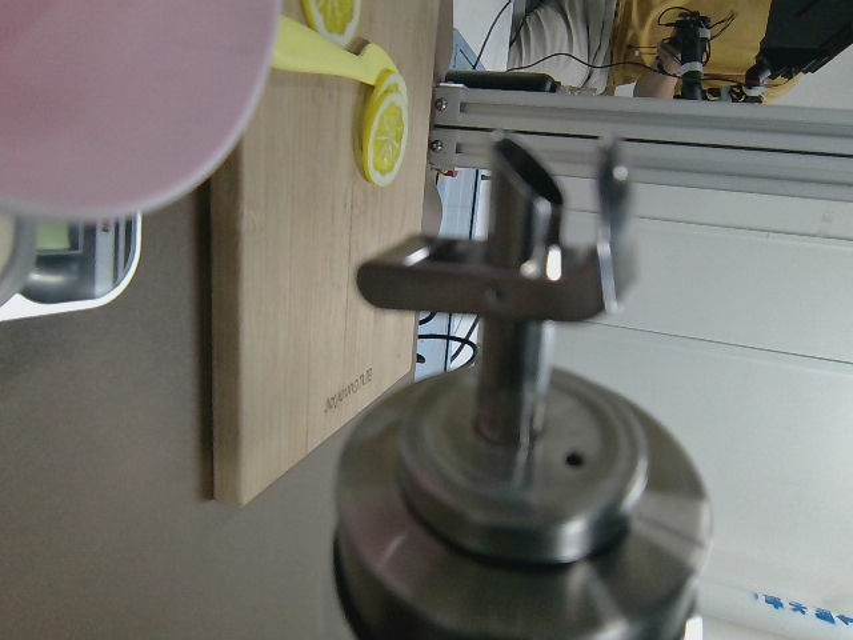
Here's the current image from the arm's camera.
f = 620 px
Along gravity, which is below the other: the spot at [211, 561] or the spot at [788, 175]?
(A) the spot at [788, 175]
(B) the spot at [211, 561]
(B) the spot at [211, 561]

